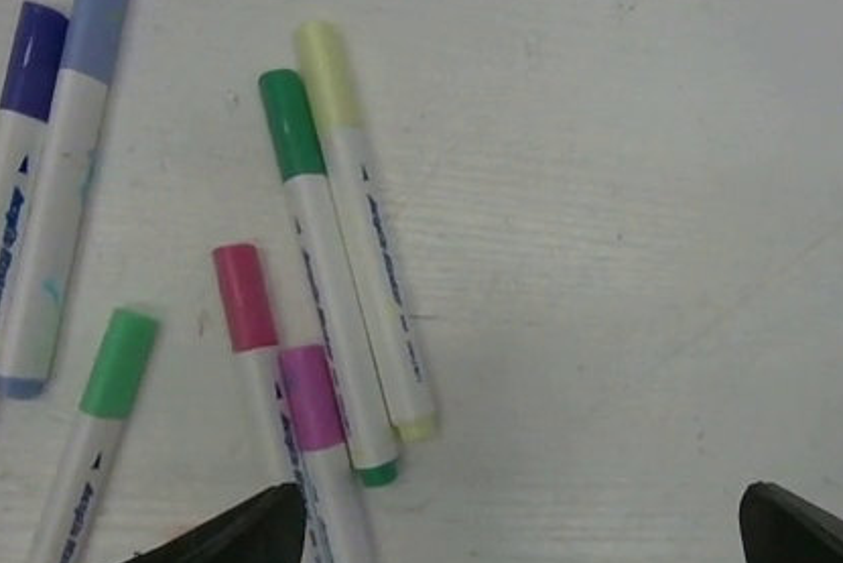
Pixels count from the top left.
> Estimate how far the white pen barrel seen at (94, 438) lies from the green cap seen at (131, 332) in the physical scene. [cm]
I'd say 3.2 cm.
